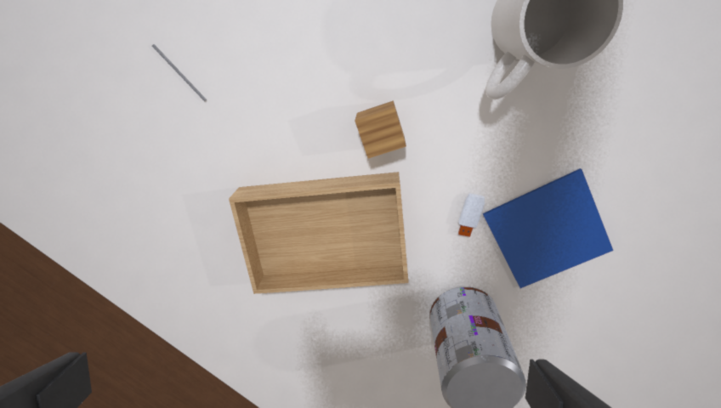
> depth from camera for the tray seen at <322, 233>
1) 17.0 inches
2) 32.7 inches
1) 17.0 inches
> Which one is more in the foreground, point <14, 225> or the can seen at <474, 352>?
1) the can seen at <474, 352>
2) point <14, 225>
1) the can seen at <474, 352>
> Tell me the distance from the viewpoint to the tile seen at <549, 229>.
1) 16.3 inches
2) 9.7 inches
1) 16.3 inches
> If I'm looking through this camera, how far away is the mug seen at <548, 36>?
1) 6.8 inches
2) 27.2 inches
3) 3.4 inches
4) 13.6 inches
4) 13.6 inches
> How far away does the USB stick seen at <470, 213> sit from the point where this was shot?
1) 16.0 inches
2) 23.1 inches
3) 11.2 inches
1) 16.0 inches
